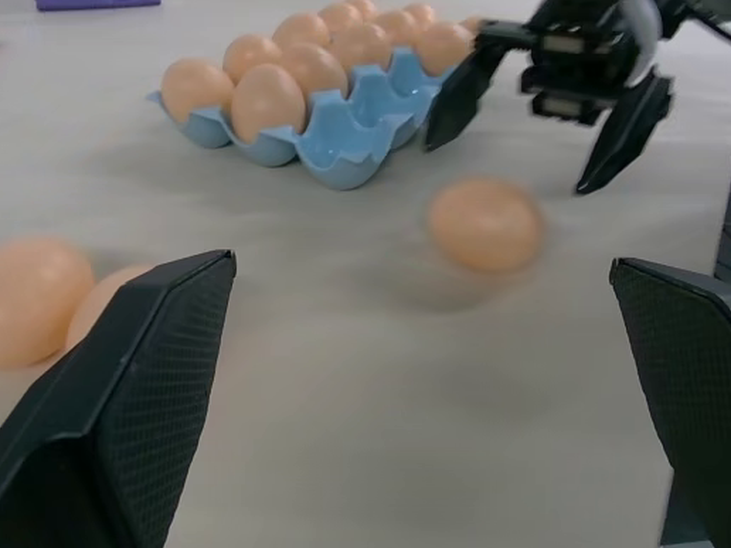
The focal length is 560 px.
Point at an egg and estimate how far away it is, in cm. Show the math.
Location: (267, 101)
Edge pixels: (231, 108), (302, 94)
Size in pixels = √((302 − 231)² + (108 − 94)²) = 72 px
True size ≈ 3.7 cm
Depth = focal length × true size / size in pixels = 560 × 3.7 / 72 = 28.8 cm
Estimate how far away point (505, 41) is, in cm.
28.0
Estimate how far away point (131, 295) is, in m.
0.07
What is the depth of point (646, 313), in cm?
9.1
